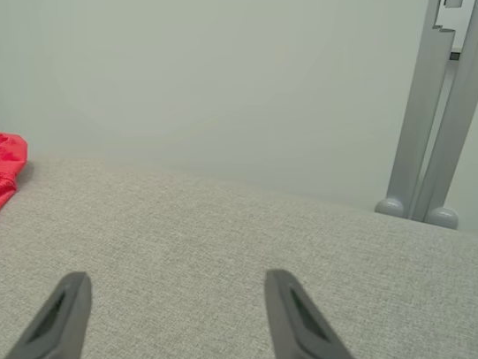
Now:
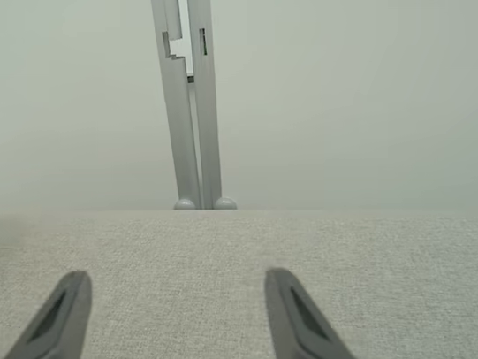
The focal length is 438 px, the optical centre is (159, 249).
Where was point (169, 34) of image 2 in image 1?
[446, 0]
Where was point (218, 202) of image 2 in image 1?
[435, 212]
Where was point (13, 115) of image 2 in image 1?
[219, 66]
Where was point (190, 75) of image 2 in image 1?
[456, 51]
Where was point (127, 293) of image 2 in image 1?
[416, 340]
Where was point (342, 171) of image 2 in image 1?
out of view
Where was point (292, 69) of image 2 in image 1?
out of view
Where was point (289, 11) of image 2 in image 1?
out of view
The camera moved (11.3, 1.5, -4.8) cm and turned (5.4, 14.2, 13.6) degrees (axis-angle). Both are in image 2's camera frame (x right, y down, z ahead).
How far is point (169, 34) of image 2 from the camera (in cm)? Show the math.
Match in image 1: (446, 0)
Lens distortion: too large to triangulate
Estimated depth ≈ 62.6 cm
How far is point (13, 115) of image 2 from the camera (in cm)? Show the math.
Match in image 1: (219, 66)
Lens distortion: small
Corrected for the turn = (219, 66) rotated by (-5.4, -14.2, -13.6) degrees = (72, 115)
Parallax in x = 72 - 13 = 59 px
Pixels from centre = 72 - 159 = -87 px
Depth = (focal length · move right - pixels from centre · move ahead) / parallax = (438 · 11.3 - (-87) · (-4.8)) / 59 = (4949.4 - 417.6) / 59 = 4531.8 / 59 = 76.8 cm
